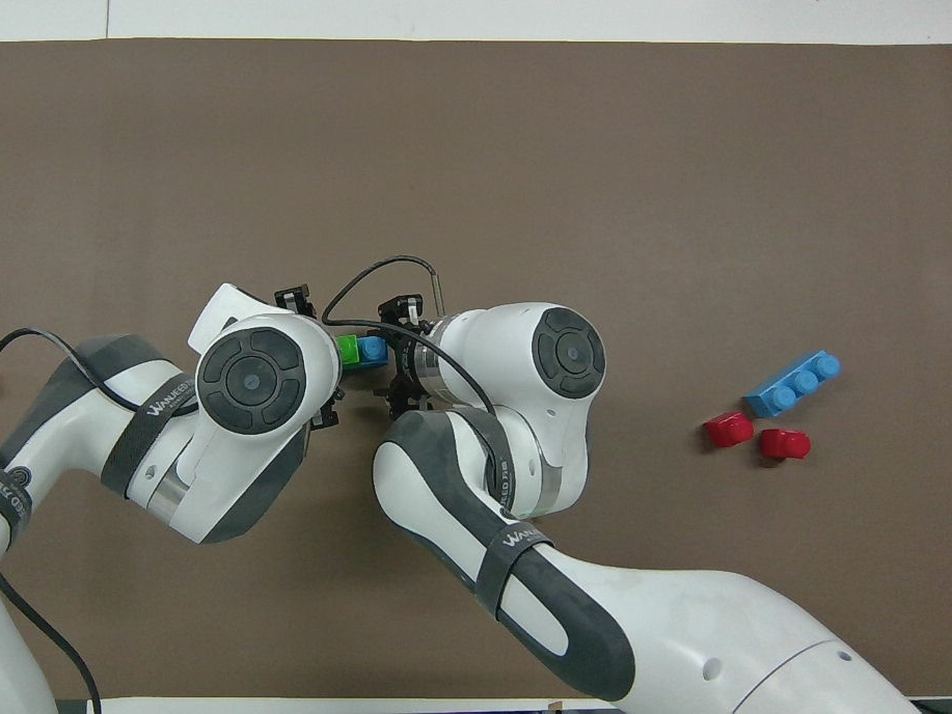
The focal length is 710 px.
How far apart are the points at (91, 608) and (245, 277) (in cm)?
42.1
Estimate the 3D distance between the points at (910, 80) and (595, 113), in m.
0.396
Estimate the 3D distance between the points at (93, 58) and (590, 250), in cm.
66.5
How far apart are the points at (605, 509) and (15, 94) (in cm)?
88.6
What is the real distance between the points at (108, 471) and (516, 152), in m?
0.616
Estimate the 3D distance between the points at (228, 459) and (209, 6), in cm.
68.1
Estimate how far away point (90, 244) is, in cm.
87.3
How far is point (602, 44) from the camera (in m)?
0.895
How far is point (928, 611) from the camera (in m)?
0.817
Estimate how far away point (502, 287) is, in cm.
87.1
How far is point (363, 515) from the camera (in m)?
0.836
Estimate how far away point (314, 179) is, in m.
0.881
